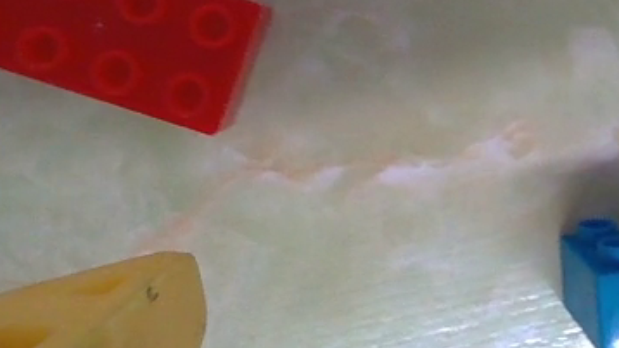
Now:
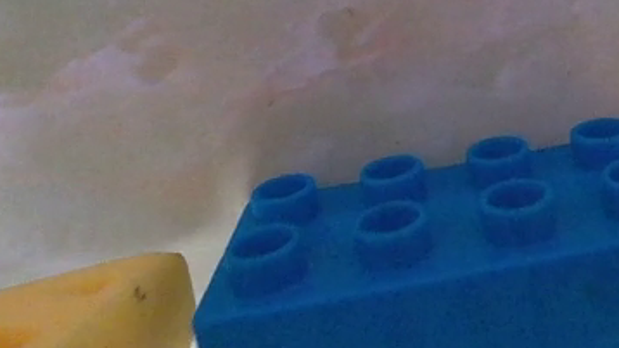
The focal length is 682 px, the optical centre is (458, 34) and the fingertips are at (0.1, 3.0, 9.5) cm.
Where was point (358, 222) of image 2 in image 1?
out of view
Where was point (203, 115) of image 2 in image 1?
[543, 180]
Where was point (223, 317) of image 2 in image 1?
[610, 276]
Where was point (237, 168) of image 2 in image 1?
[557, 214]
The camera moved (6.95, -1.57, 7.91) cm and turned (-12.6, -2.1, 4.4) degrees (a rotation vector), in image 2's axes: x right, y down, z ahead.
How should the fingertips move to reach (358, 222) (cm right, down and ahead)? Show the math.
In image 1: out of view, so can't triangulate
Depth ≈ 8.5 cm
Right of the camera = (x − centre x) × depth / focal length = (358 − 458) × 8.5 / 682 = -1.2 cm
Down from the camera = (y − centre y) × depth / focal length = (222 − 34) × 8.5 / 682 = 2.3 cm
Offset = (right, down, depth) − fingertips = (-1.2, 2.3, 8.5) − (0.1, 3.0, 9.5) = (-1.3, -0.7, -1.0) cm
Would the fingertips close on that exact spot? maybe
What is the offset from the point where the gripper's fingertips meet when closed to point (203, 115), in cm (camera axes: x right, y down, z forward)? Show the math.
In image 1: (543, 180)
Lens distortion: small
Corrected for the turn = (543, 180) rotated by (12.6, 2.1, -4.4) degrees = (572, 21)
Parallax in x = 572 − 203 = 369 px
Pixels from centre = 572 − 458 = 114 px
Depth = (focal length × move right − pixels from centre × move ahead) / parallax = (682 × 6.95 − 114 × 7.91) / 369 = (4739.9 − 901.74) / 369 = 3838.16 / 369 = 10.4 cm
Right of the camera = (x − centre x) × depth / focal length = (203 − 458) × 10.4 / 682 = -3.9 cm
Down from the camera = (y − centre y) × depth / focal length = (115 − 34) × 10.4 / 682 = 1.2 cm
Offset = (right, down, depth) − fingertips = (-3.9, 1.2, 10.4) − (0.1, 3.0, 9.5) = (-4.0, -1.8, 0.9) cm
Would the fingertips close on that exact spot? no
